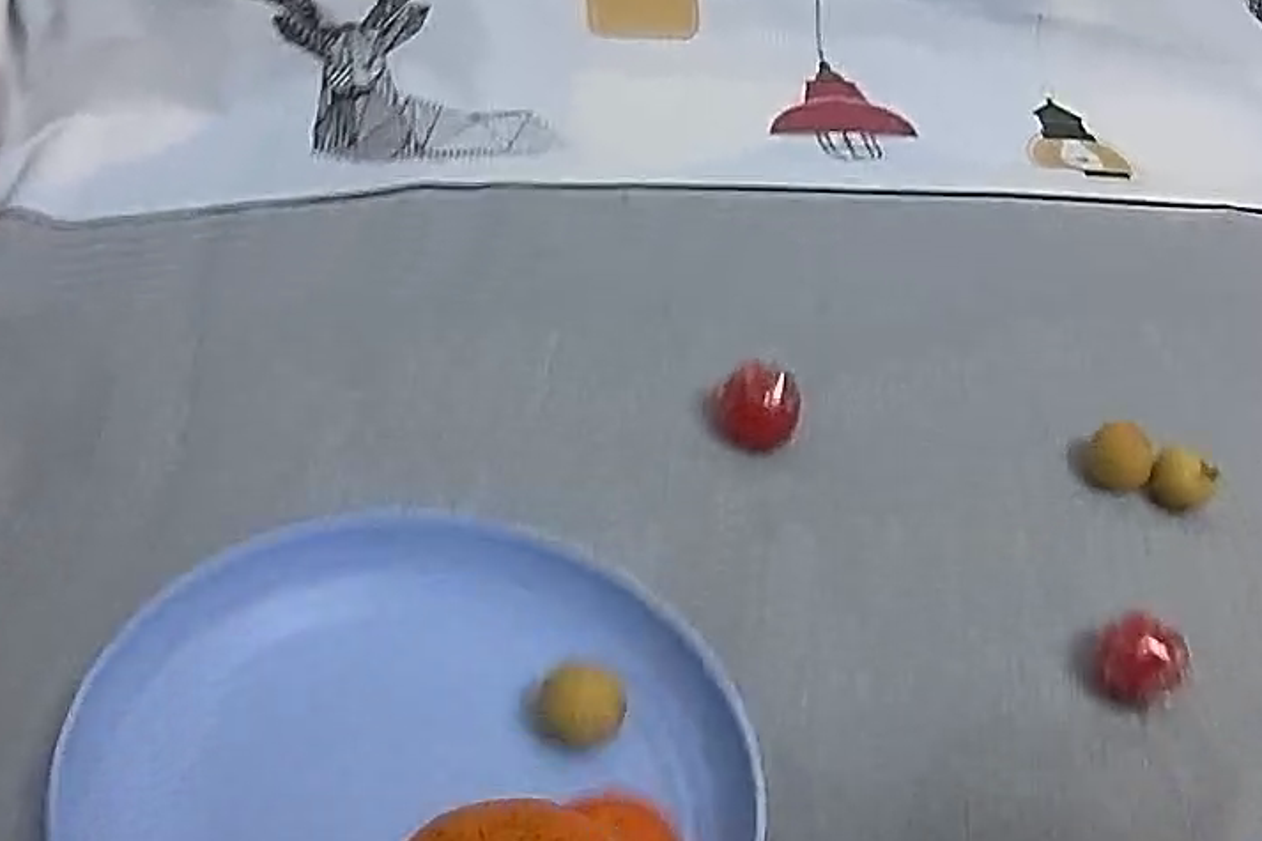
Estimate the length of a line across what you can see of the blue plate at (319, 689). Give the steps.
Physical size ~ 19.9 cm
Edges: (50, 782), (738, 696)
Apparent size = sqrt((738 - 50)**2 + (782 - 696)**2) = 693 px
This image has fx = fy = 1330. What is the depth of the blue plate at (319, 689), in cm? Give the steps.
Distance = focal length * physical size / apparent size = 1330 * 19.9 / 693 = 38.2 cm
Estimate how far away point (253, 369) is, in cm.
50.8
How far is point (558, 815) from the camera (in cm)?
14.4
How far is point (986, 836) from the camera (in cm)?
38.3
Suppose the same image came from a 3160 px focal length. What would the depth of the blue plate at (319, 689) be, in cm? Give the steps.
Distance = focal length * physical size / apparent size = 3160 * 19.9 / 693 = 90.7 cm
